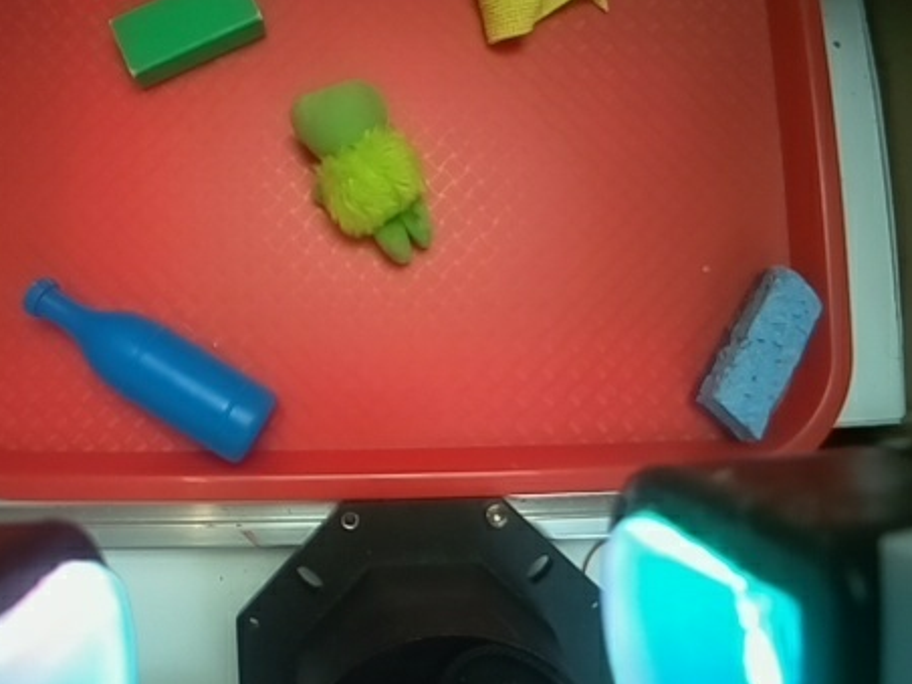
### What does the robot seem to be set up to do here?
It seems to be set up to pick up or sort small objects in a tray.

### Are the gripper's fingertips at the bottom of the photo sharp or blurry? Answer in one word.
Blurry

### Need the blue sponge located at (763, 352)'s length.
Best guess, 7.1 centimetres.

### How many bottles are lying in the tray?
Just one

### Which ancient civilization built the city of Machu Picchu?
The Inca civilization built Machu Picchu.

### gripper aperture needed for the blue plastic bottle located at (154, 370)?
The blue plastic bottle located at (154, 370): about 3.2 centimetres.

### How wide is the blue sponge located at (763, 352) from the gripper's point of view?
It's about 3.0 centimetres across.

